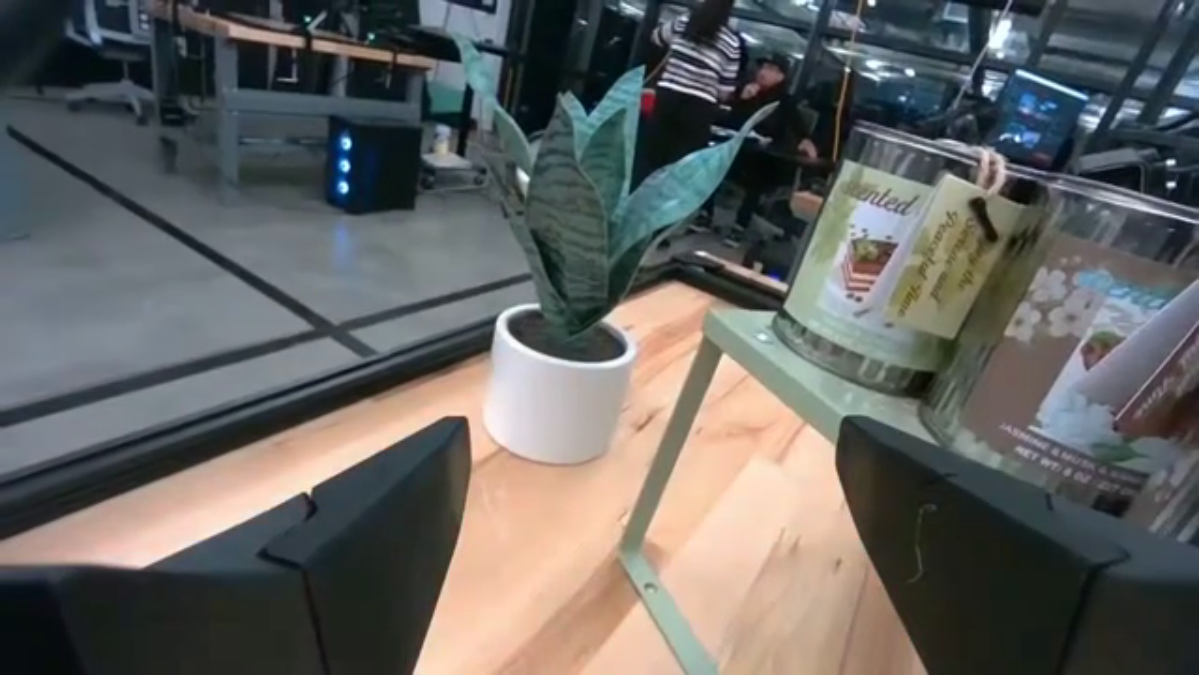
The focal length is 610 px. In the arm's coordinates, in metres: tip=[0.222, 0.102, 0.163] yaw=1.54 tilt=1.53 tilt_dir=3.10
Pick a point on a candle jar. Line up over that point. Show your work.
Candle jar: pixel (881, 244)
Going straight down, the gripper lands: below the picture
Gap right in the picture ≈ 0.083 m
Gap up in the picture ≈ 0.112 m
Picture right, in the arm's axes = (cos(yaw), sin(yaw)) = (cos(1.54), sin(1.54)) = (0.031, 1.000)
Picture up, in the arm's axes = (-sin(yaw), cos(yaw)) = (-1.000, 0.031)
Move = gap right × picture right + gap up × picture up = 0.083 × (0.031, 1.000) + 0.112 × (-1.000, 0.031) = (-0.109, 0.086) m
Goal = tip + move = (0.222, 0.102) + (-0.109, 0.086) = (0.113, 0.188) m
Distance to move = √((-0.109)² + 0.086²) = 0.139 m
Lined up to begin with (within 0.02 m)? 0.139 ≥ 0.02, so no
